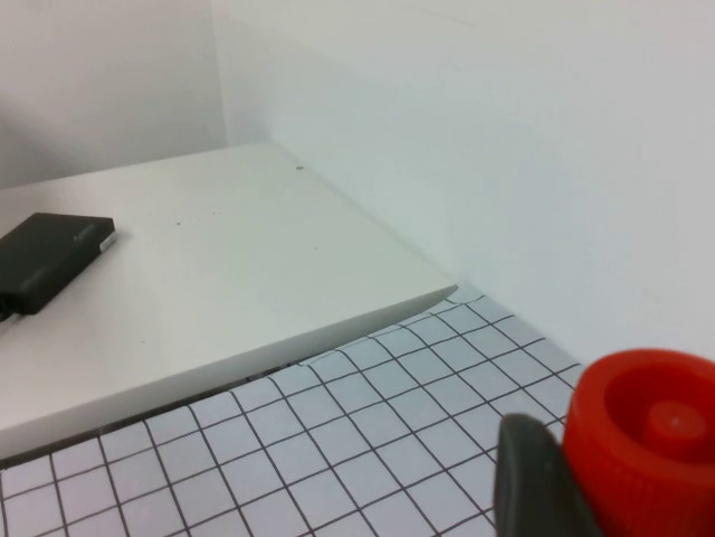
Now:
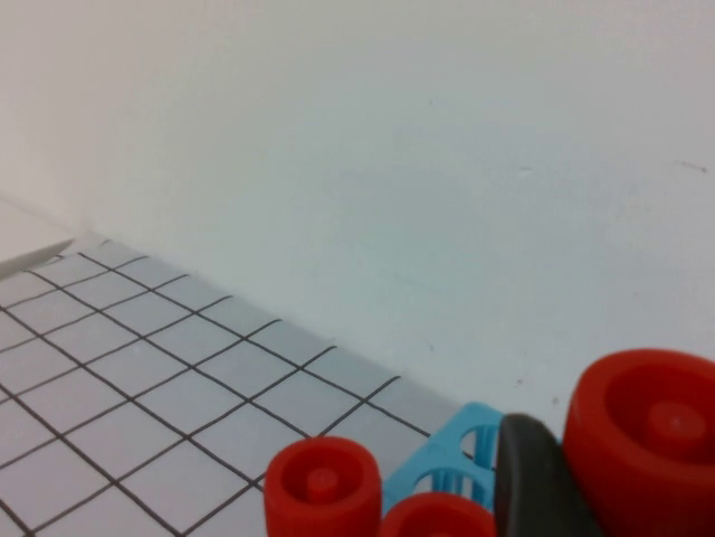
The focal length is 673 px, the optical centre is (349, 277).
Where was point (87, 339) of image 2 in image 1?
[486, 381]
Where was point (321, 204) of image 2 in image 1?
[672, 333]
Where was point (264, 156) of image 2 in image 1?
[632, 289]
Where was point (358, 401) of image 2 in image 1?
hidden
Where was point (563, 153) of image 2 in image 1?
out of view
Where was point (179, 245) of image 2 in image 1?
[544, 318]
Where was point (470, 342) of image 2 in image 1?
out of view
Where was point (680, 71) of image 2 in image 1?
out of view
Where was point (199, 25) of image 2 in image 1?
[600, 197]
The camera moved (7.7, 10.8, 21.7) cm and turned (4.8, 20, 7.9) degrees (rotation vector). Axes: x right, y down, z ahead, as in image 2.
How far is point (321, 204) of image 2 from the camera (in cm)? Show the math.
In image 1: (672, 333)
Lens distortion: small
Without the rotation = (672, 333) rotated by (-4.8, -20, -7.9) degrees = (425, 357)
Disparity in y = 357 - 204 = 153 px
Pixels from centre = 357 - 277 = 80 px
Depth = (focal length * move down - pixels from centre * move ahead) / disparity = (673 * 10.8 - 80 * 21.7) / 153 = (7268.4 - 1736) / 153 = 5532.4 / 153 = 36.2 cm
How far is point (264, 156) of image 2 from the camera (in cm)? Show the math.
In image 1: (632, 289)
Lens distortion: small
Without the rotation = (632, 289) rotated by (-4.8, -20, -7.9) degrees = (386, 322)
Disparity in y = 322 - 156 = 166 px
Pixels from centre = 322 - 277 = 45 px
Depth = (focal length * move down - pixels from centre * move ahead) / disparity = (673 * 10.8 - 45 * 21.7) / 166 = (7268.4 - 976.5) / 166 = 6291.9 / 166 = 37.9 cm
